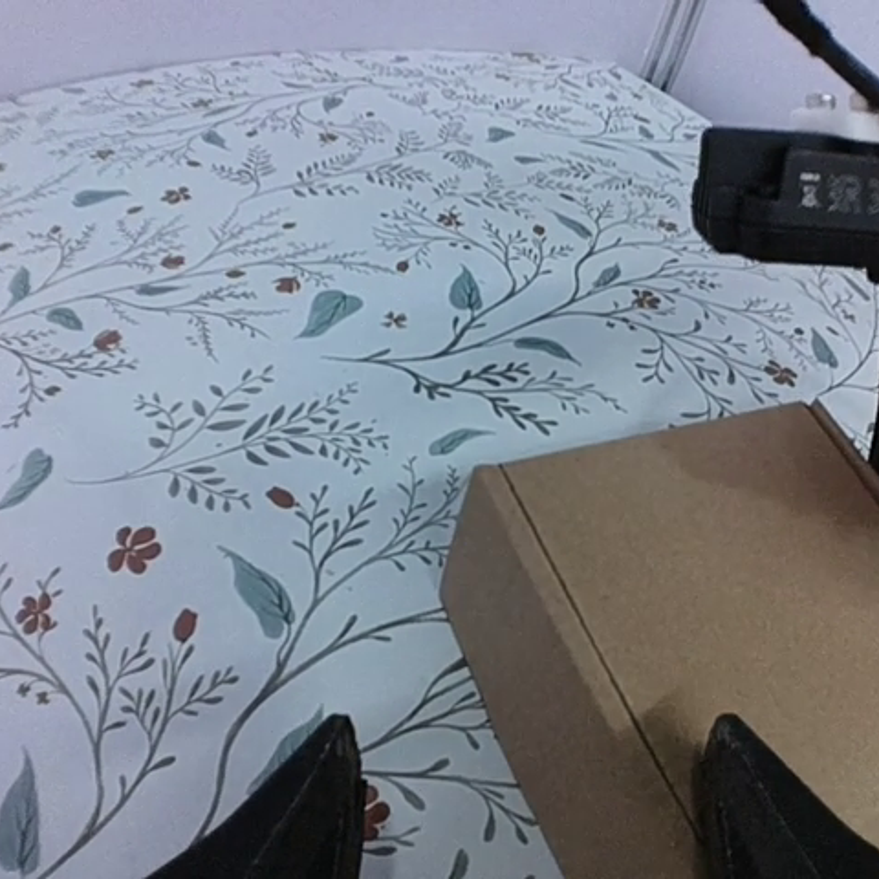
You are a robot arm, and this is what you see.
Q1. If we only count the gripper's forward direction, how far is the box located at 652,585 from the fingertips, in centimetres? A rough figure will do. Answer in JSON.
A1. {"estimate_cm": 3}

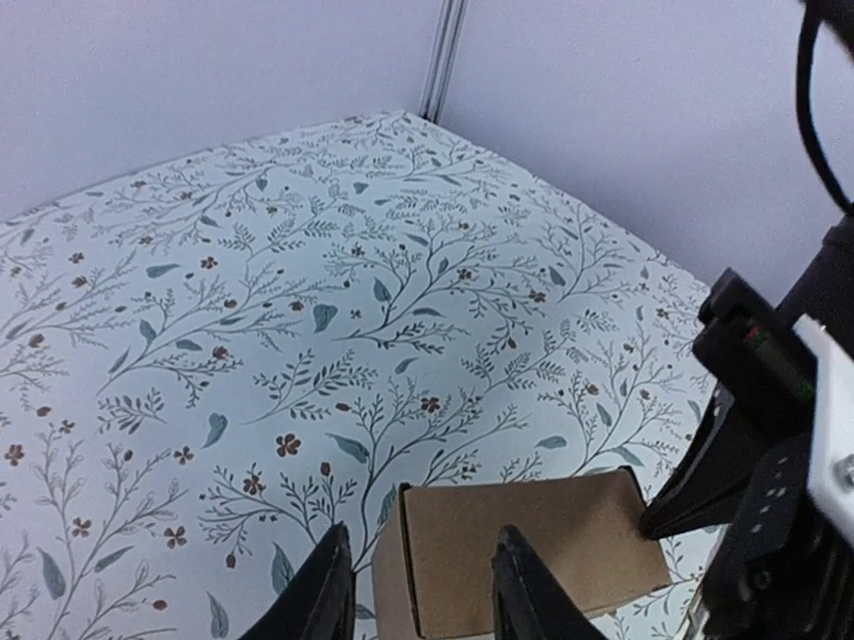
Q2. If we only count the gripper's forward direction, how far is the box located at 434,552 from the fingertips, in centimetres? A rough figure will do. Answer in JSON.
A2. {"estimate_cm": 4}

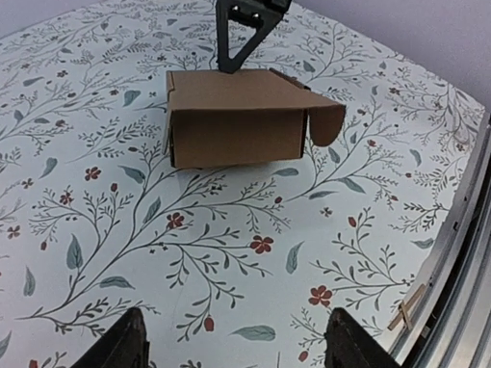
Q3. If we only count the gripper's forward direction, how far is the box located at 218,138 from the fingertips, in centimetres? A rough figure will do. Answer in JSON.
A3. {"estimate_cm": 16}

